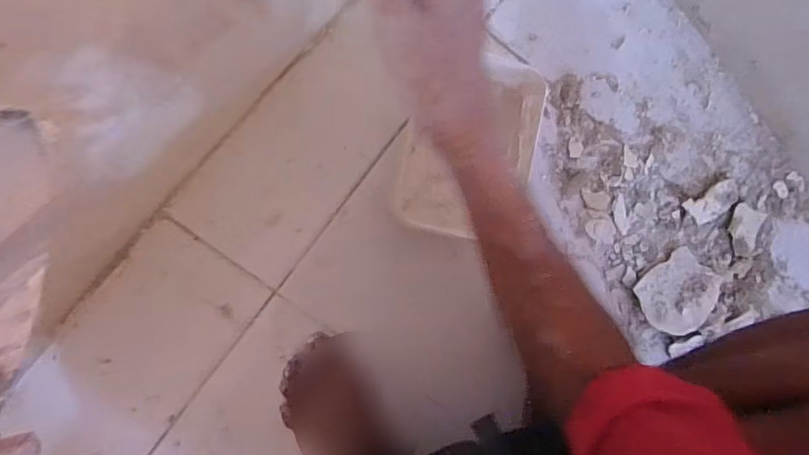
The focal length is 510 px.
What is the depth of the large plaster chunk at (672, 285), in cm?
66.3
